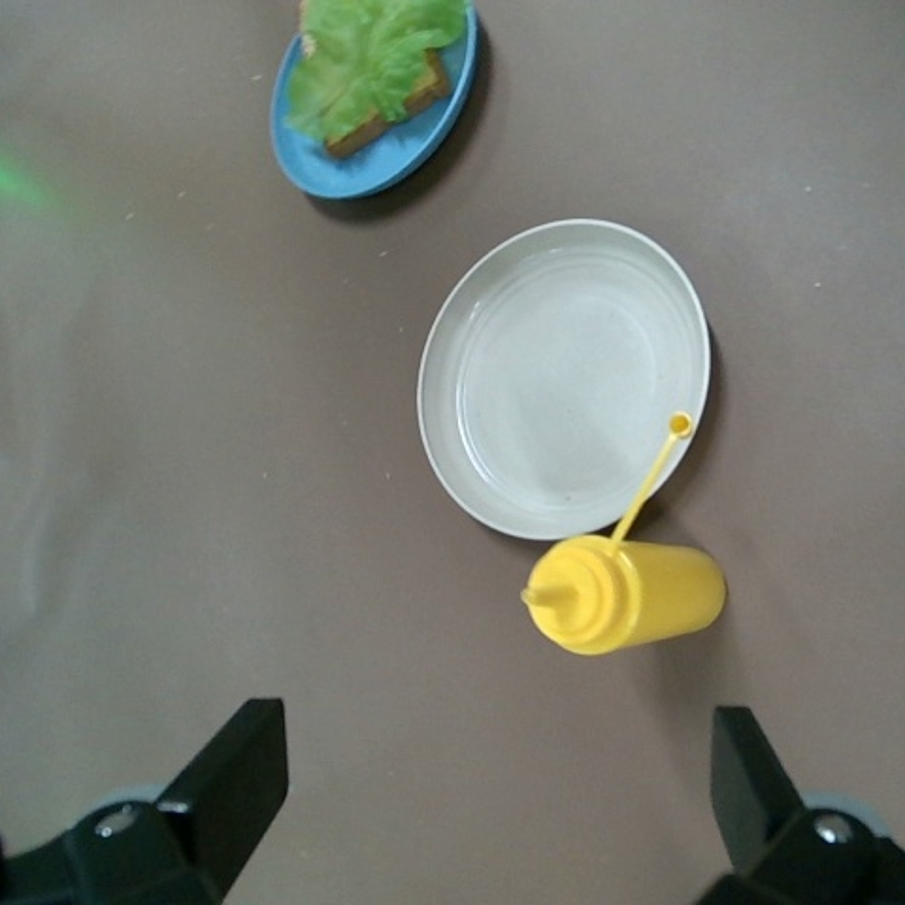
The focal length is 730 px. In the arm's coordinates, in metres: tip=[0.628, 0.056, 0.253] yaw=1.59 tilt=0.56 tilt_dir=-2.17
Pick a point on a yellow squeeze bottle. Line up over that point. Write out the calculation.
Yellow squeeze bottle: pixel (606, 594)
Going straight down, the gripper lands at: (749, 646)
Gap right in the image ≈ -0.020 m
Gap up in the image ≈ 0.028 m
Image right, in the arm's axes = (cos(yaw), sin(yaw)) = (cos(1.59), sin(1.59)) = (-0.019, 1.000)
Image up, in the arm's axes = (-sin(yaw), cos(yaw)) = (-1.000, -0.019)
Move = gap right × image right + gap up × image up = -0.020 × (-0.019, 1.000) + 0.028 × (-1.000, -0.019) = (-0.028, -0.021) m
Goal = tip + move = (0.628, 0.056) + (-0.028, -0.021) = (0.600, 0.035) m
Length of the move = √((-0.028)² + (-0.021)²) = 0.035 m
Lined up already (within 0.02 m)? 0.035 ≥ 0.02, so no
